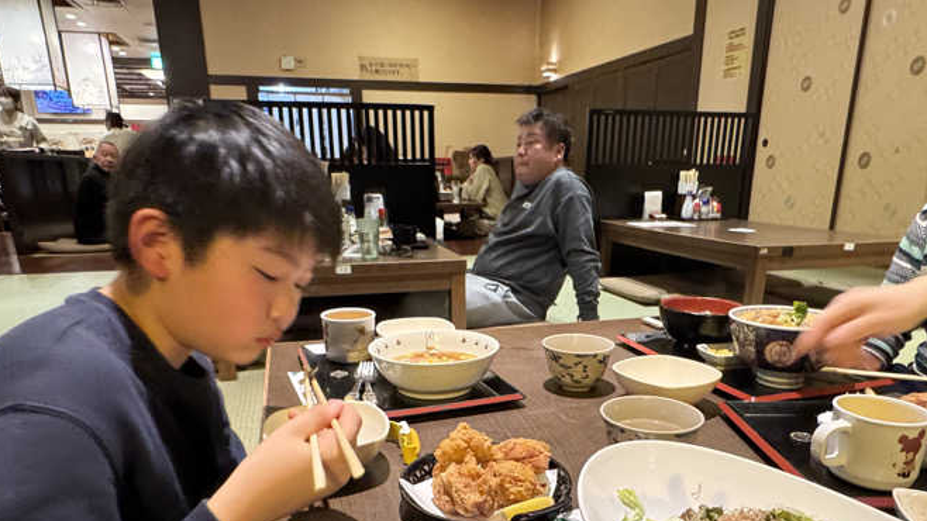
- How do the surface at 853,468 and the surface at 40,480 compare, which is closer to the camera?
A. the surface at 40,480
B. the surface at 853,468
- A. the surface at 40,480
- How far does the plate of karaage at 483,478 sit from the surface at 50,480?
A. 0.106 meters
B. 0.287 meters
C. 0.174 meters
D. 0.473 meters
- B. 0.287 meters
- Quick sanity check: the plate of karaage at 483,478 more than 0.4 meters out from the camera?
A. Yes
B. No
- A. Yes
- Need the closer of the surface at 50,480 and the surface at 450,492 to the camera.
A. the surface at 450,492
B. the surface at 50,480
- B. the surface at 50,480
